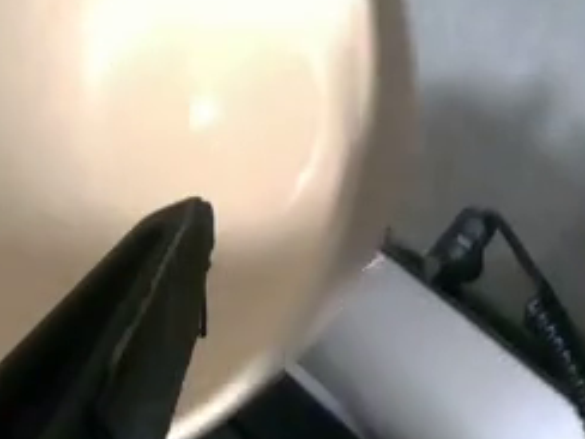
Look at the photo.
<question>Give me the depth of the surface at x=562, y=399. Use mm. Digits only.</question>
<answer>393</answer>
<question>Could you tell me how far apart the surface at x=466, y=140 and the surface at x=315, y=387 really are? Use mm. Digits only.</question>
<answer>296</answer>
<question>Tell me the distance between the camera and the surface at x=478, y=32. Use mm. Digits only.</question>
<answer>675</answer>
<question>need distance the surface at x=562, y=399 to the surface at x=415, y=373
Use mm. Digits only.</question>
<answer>86</answer>
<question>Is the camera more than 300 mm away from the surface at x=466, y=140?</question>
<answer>yes</answer>
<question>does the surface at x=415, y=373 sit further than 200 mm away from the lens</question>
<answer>yes</answer>
